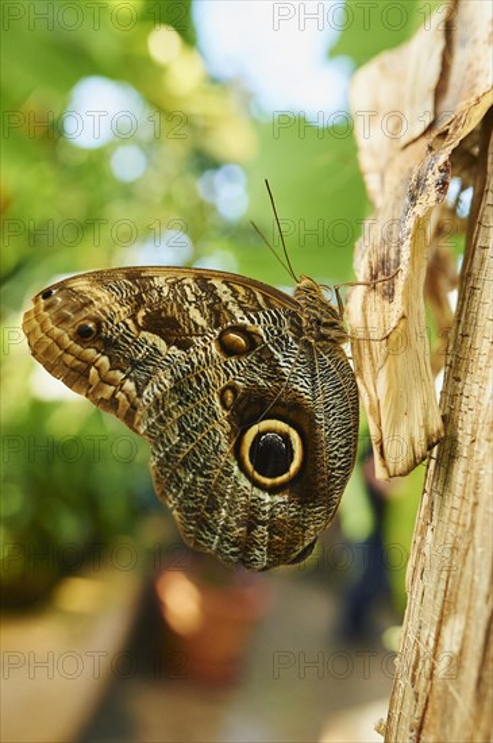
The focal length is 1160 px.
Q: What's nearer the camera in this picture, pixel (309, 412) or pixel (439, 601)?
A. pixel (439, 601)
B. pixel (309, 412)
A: A.
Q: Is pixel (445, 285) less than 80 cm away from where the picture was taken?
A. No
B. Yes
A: B.
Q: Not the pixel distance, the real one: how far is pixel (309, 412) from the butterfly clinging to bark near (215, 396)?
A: 2.5 cm
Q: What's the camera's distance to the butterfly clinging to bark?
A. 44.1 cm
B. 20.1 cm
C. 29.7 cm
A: C.
